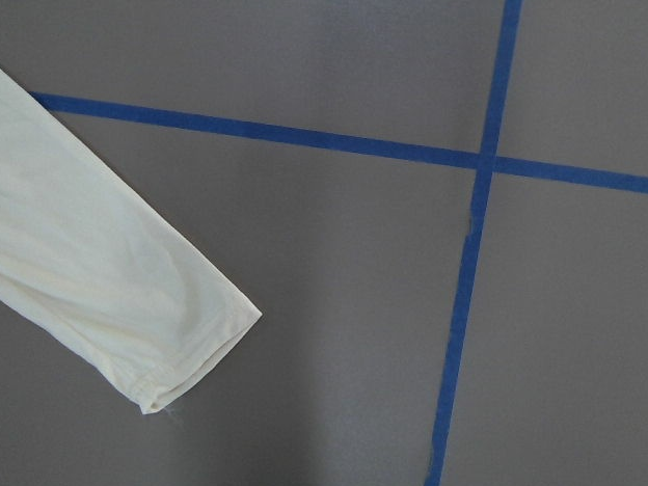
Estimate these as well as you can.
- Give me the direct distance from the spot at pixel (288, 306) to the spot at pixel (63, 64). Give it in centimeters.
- 20.8 cm
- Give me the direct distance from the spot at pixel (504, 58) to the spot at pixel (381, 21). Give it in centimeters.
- 7.7 cm
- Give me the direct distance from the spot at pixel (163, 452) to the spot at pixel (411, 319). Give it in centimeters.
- 18.4 cm
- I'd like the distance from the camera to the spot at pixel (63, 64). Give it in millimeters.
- 302 mm
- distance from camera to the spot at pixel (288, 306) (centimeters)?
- 30.5 cm
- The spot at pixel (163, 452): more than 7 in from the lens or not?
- Yes
